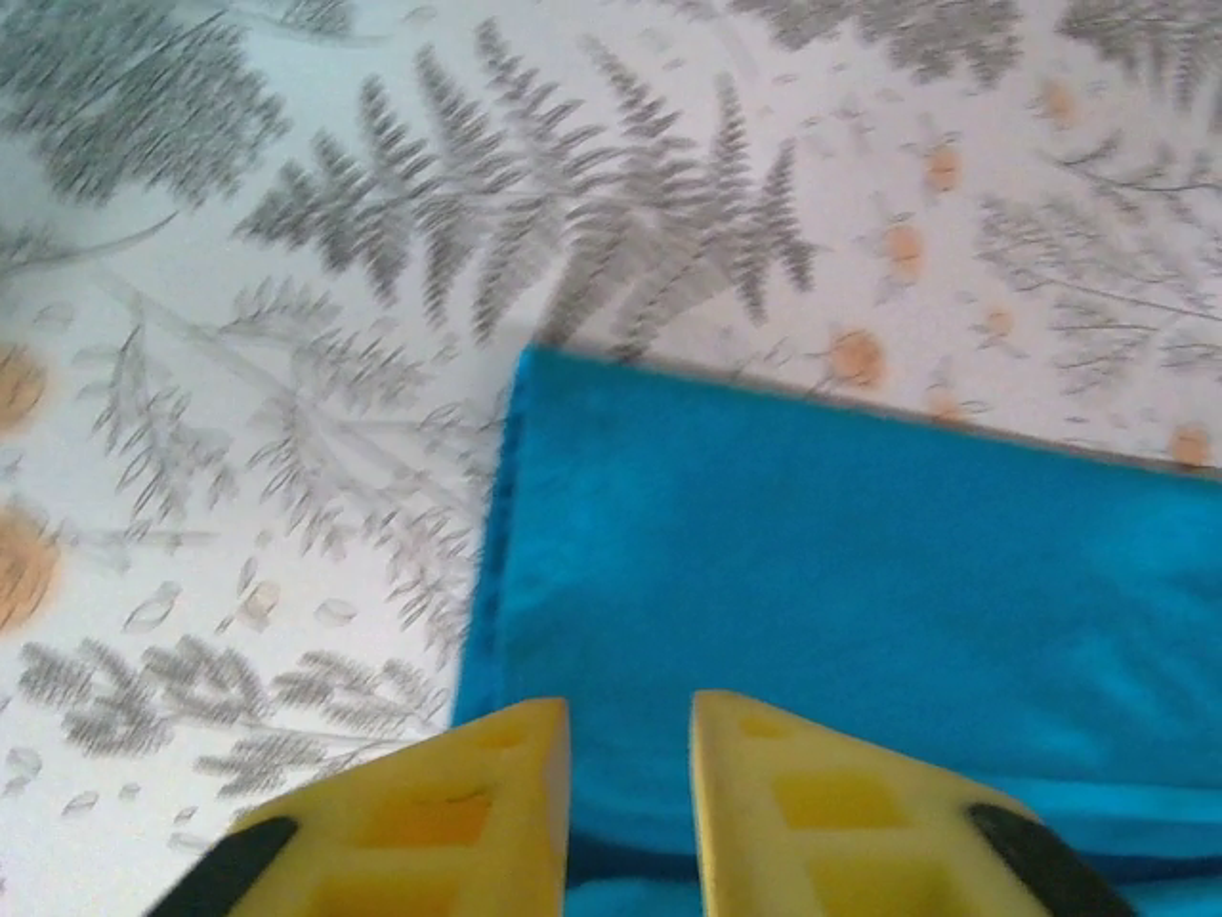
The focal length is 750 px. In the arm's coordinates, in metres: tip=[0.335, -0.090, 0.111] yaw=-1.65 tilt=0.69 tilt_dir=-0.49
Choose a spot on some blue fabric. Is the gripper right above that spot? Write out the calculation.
Blue fabric: pixel (995, 610)
Where the gripper would land: (513, 667)
Error right in the image ≈ 0.146 m
Error up in the image ≈ 0.010 m
Image right, in the arm's axes = (cos(yaw), sin(yaw)) = (cos(-1.65), sin(-1.65)) = (-0.079, -0.997)
Image up, in the arm's axes = (-sin(yaw), cos(yaw)) = (0.997, -0.079)
Move = error right × image right + error up × image up = 0.146 × (-0.079, -0.997) + 0.010 × (0.997, -0.079) = (-0.002, -0.146) m
New position = tip + move = (0.335, -0.090) + (-0.002, -0.146) = (0.333, -0.236) m
Distance to move = √((-0.002)² + (-0.146)²) = 0.146 m
Lined up (within 0.02 m)? 0.146 ≥ 0.02, so no
